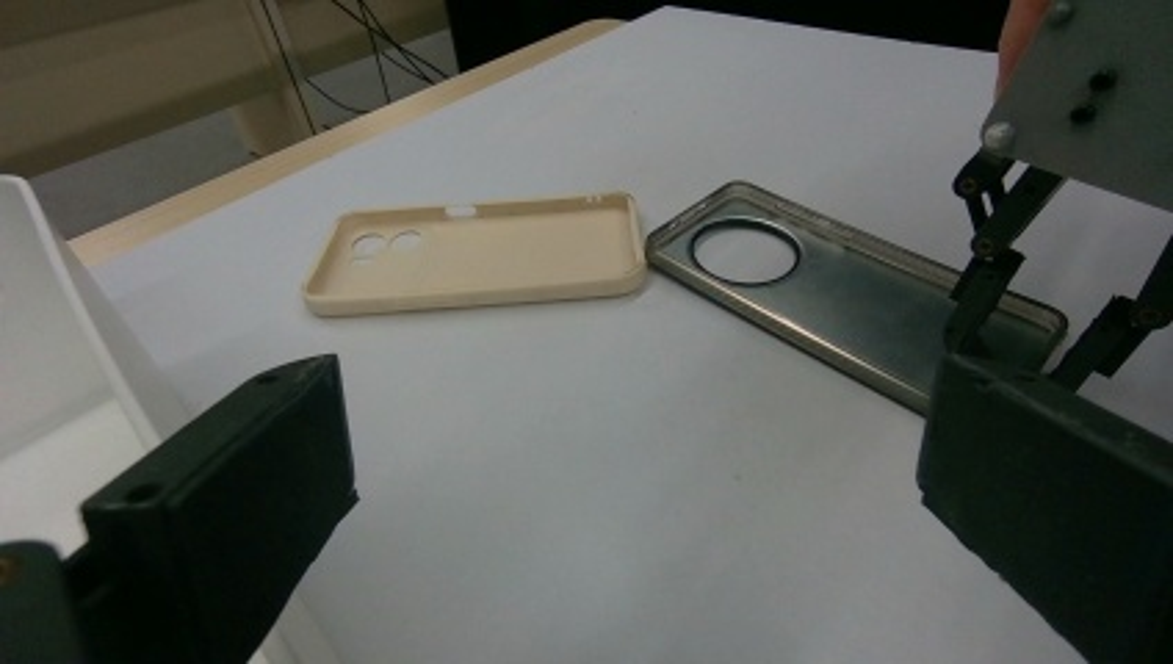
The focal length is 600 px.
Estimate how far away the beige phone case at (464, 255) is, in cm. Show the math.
Real size ≈ 16.9 cm
Edge pixels: (314, 266), (643, 244)
Size in the image = √((643 − 314)² + (266 − 244)²) = 330 px
Distance = focal length × real size ÷ size in the image = 600 × 16.9 ÷ 330 = 30.7 cm
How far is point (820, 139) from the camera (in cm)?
38.4
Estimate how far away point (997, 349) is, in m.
0.24
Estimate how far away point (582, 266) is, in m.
0.30
